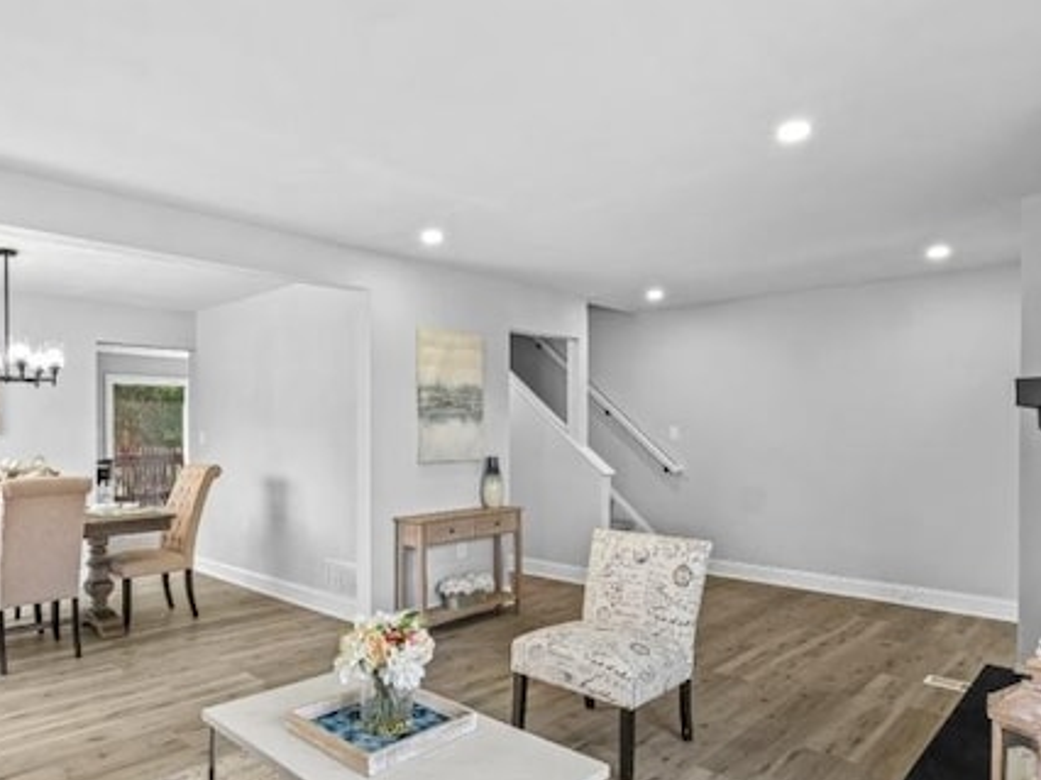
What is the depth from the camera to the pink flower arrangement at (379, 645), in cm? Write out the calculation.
Edge pixels: (338, 649), (434, 649)
Actual size across the line of sight ≈ 26.4 cm
Size in pixels = 434 - 338 = 96 px
Focal length ≈ 740 px
Distance from the camera = focal length × actual size / size in pixels = 740 × 26.4 / 96 = 203.5 cm
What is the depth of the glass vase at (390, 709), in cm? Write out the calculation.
Edge pixels: (378, 671), (378, 735)
Actual size across the line of sight ≈ 17.8 cm
Size in pixels = 735 - 671 = 64 px
Distance from the camera = focal length × actual size / size in pixels = 740 × 17.8 / 64 = 205.8 cm
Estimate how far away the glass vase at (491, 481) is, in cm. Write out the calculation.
Edge pixels: (491, 456), (491, 507)
Actual size across the line of sight ≈ 37.2 cm
Size in pixels = 507 - 456 = 51 px
Distance from the camera = focal length × actual size / size in pixels = 740 × 37.2 / 51 = 539.8 cm
